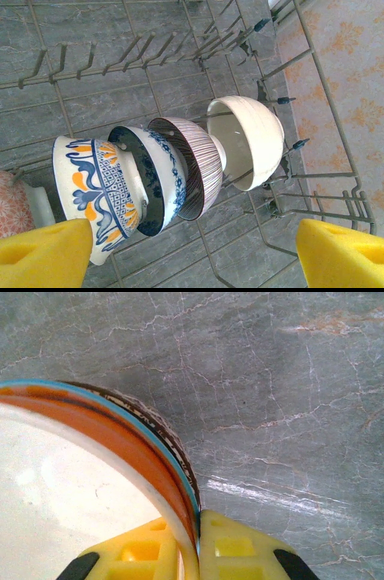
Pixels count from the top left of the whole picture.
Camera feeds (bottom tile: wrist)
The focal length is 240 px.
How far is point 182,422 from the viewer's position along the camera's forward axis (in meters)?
0.156

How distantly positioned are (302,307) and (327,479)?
0.104m

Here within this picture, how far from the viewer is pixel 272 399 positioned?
0.457 ft

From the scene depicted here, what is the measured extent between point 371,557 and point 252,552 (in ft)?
0.522

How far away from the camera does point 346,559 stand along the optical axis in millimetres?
173

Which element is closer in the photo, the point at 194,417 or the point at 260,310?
the point at 260,310

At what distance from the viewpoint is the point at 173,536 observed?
2.76 inches

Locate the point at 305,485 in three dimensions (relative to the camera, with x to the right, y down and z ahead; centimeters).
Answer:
(7.8, 3.3, 15.7)

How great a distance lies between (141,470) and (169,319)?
10.4cm

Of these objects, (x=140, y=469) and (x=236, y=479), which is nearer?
(x=140, y=469)

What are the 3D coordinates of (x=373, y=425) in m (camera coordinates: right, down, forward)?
(0.106, -0.007, 0.134)

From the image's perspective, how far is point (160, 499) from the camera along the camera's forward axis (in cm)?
6.2

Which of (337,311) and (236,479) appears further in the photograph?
(236,479)

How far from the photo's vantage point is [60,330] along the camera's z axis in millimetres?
148

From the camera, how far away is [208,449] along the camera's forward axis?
160mm

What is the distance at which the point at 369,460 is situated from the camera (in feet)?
0.467

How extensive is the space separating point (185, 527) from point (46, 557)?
8.6 centimetres
